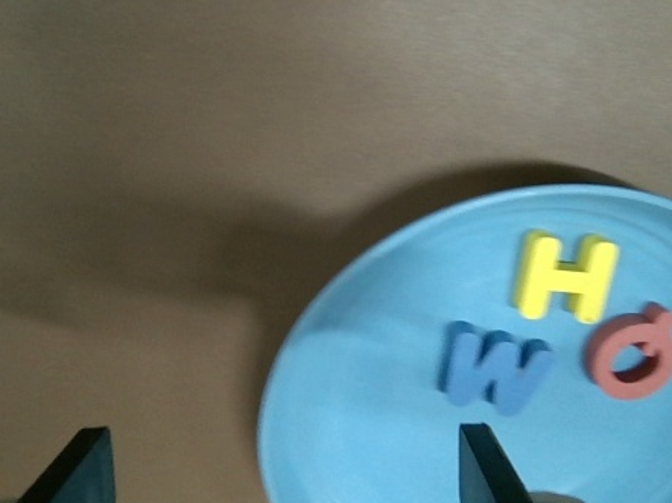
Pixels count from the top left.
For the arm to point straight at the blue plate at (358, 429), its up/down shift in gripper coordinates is 30 mm down.
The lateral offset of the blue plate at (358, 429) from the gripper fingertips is 24 mm right.
